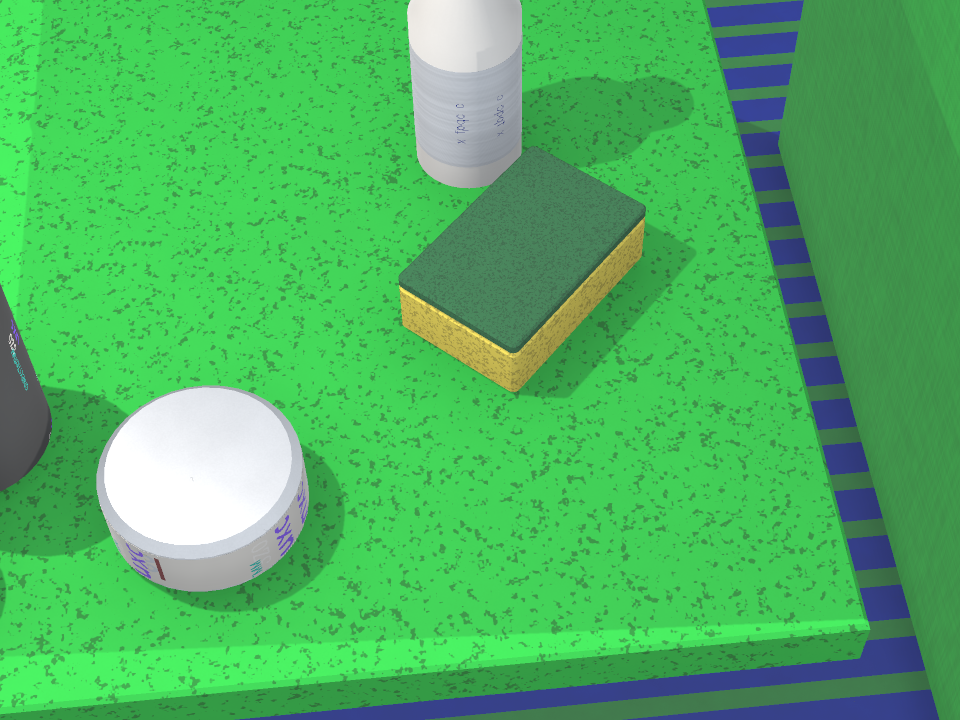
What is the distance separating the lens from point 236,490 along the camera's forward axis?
67.7 centimetres

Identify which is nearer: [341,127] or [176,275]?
[176,275]

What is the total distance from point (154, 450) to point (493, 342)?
0.152m

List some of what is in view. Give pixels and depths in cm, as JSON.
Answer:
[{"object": "sponge", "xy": [522, 267], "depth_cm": 74.3}]

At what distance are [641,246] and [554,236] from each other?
0.051 metres

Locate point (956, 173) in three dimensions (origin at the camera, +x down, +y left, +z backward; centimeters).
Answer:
(-13.9, -35.4, -123.8)

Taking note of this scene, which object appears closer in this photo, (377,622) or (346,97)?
(377,622)

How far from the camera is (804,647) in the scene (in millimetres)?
683

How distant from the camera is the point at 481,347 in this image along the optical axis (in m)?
0.734

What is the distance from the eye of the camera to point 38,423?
2.339ft

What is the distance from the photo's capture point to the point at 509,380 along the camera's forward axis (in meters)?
0.738

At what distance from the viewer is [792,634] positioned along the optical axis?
26.54 inches

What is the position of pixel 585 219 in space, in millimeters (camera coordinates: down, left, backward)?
(-64, -48, -759)

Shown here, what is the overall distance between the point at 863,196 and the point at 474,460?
85.8cm

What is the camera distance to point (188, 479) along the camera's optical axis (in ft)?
2.232

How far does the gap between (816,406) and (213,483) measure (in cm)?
100.9

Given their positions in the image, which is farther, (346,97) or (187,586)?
(346,97)

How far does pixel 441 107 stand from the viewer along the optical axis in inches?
30.66
